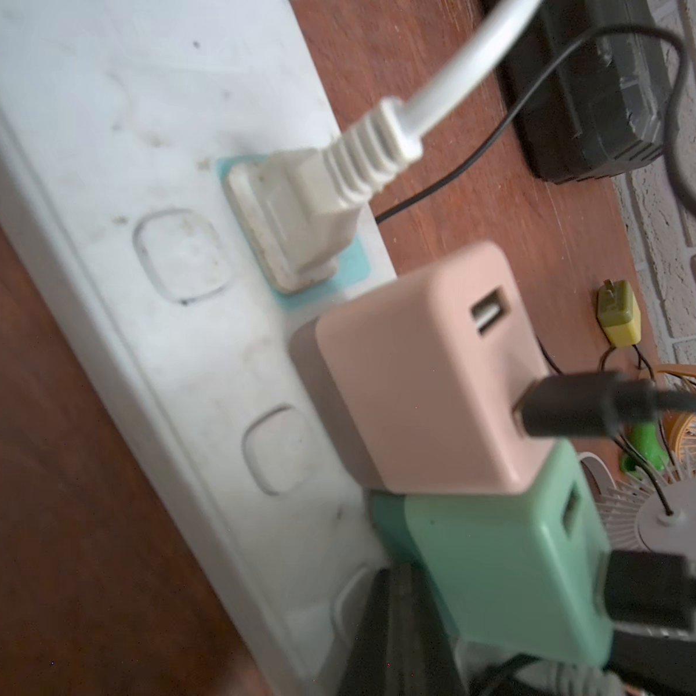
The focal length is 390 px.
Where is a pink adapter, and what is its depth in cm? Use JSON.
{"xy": [431, 356], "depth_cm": 7.2}
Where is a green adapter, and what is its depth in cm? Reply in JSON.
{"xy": [544, 557], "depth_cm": 7.7}
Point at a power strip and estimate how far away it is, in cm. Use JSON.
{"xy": [95, 102], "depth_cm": 7.0}
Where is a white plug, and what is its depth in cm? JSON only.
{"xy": [300, 196], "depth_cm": 8.2}
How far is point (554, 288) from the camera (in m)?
0.294
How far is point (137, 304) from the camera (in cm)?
7.1
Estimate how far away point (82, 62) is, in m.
0.070
